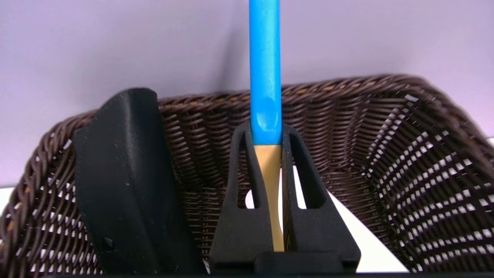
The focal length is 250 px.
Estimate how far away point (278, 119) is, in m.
0.12
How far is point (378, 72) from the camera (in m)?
0.19
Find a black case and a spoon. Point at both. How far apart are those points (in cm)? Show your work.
Black case: pixel (119, 181), depth ≈ 14.3 cm
Spoon: pixel (264, 70), depth ≈ 11.0 cm
Offset across the image ≈ 9.8 cm
Depth offset = 14.3 - 11.0 = 3.3 cm
Straight-line distance = √(offset across the image² + depth offset²) = √(9.8² + 3.3²) = 10.3 cm
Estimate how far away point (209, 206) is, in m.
0.24
